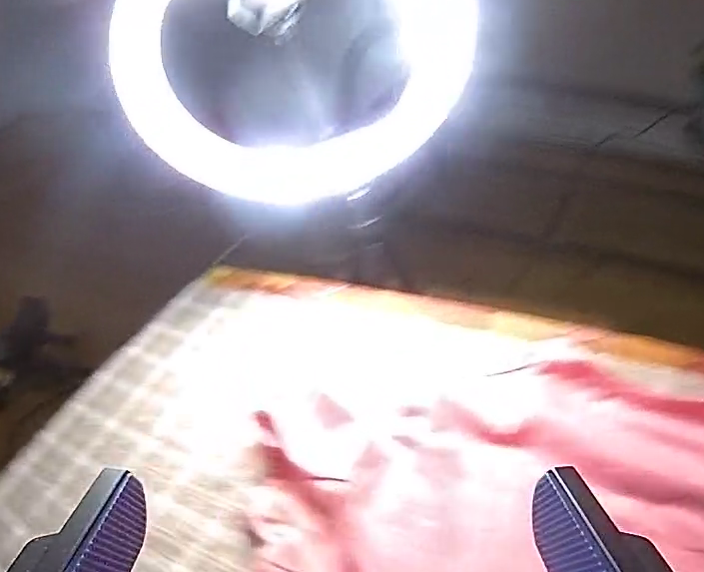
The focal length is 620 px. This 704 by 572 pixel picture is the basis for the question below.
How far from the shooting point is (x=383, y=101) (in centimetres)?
40.4

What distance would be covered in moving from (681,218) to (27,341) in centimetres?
117.6

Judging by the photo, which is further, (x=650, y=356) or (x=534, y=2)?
(x=534, y=2)

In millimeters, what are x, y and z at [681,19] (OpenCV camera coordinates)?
(671, -548, 1021)

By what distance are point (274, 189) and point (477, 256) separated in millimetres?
659

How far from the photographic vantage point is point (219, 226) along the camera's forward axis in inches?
48.46

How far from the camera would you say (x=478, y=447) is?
360mm

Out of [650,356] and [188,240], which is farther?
[188,240]

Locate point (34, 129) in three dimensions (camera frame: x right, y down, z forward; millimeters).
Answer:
(-1234, -624, 2086)

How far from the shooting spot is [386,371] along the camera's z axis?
0.429m

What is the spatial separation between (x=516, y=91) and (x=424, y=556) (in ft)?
2.980

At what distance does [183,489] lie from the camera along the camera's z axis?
37.2 cm

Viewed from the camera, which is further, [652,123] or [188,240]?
[188,240]

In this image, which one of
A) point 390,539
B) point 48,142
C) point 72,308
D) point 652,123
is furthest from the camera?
point 48,142

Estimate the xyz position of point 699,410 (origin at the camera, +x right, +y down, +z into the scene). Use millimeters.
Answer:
(215, 75, 326)

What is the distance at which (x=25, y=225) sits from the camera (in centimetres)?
141.7

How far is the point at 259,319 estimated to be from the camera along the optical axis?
49.8cm

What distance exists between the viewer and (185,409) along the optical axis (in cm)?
42.9

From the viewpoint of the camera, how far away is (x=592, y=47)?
3.777 ft

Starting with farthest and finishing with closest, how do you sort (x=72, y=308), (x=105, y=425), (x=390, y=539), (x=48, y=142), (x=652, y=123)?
(x=48, y=142), (x=72, y=308), (x=652, y=123), (x=105, y=425), (x=390, y=539)

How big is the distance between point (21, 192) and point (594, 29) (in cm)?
158.5

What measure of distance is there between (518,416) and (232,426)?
0.639 ft

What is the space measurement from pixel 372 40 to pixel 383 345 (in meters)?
0.219
